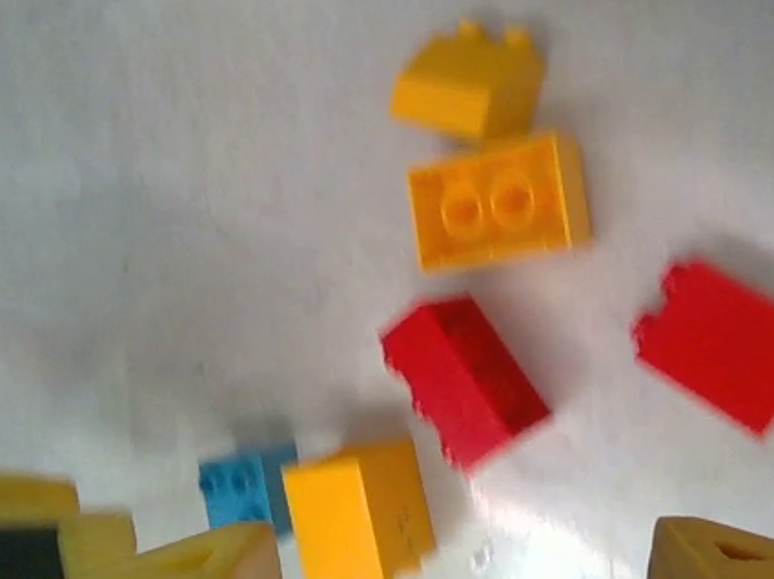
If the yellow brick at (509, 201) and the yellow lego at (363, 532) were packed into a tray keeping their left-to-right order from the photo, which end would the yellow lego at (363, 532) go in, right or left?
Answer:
Left.
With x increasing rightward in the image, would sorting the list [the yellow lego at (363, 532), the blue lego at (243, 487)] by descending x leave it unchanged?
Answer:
Yes.
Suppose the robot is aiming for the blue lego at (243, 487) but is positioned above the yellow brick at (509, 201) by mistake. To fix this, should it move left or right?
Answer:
Left.
